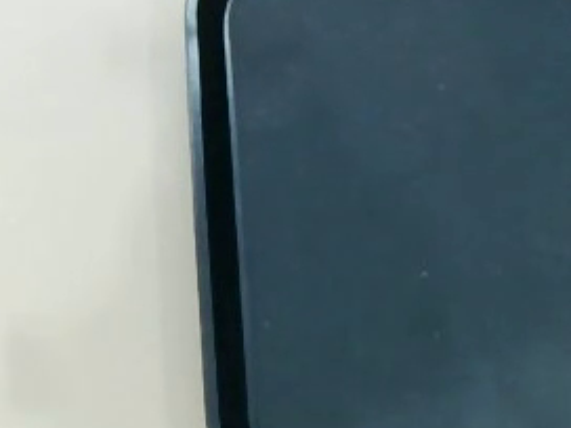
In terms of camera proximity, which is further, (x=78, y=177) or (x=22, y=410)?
(x=78, y=177)

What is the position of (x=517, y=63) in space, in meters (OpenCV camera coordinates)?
(0.096, -0.064, 0.304)

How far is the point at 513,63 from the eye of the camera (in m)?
0.30

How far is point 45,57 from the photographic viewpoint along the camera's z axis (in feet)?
0.98

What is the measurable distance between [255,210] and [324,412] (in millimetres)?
77

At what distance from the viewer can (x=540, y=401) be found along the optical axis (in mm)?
265

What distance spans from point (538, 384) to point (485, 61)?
13.1cm

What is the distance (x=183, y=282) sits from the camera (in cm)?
27.6

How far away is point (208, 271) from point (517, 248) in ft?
0.38

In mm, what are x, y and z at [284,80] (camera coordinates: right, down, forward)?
(0, -52, 295)

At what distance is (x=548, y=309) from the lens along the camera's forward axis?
0.28 m

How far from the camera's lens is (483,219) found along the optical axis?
0.28m

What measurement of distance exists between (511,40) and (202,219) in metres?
0.15

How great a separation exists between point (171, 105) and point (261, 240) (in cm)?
6.6

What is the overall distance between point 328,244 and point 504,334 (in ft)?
0.24

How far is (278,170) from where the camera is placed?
0.28 m

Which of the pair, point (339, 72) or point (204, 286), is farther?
point (339, 72)

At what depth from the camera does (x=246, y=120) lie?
0.950 feet

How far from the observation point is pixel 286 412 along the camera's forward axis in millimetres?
260

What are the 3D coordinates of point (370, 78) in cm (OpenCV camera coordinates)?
(3.4, -5.4, 29.7)

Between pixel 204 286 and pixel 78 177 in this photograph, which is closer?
pixel 204 286
